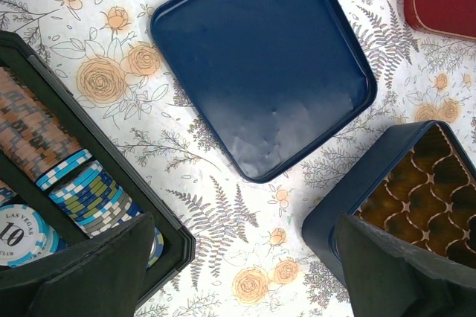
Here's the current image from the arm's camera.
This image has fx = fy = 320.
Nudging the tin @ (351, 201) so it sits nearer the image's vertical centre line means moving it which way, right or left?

Left.

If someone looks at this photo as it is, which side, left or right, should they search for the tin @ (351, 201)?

Right.

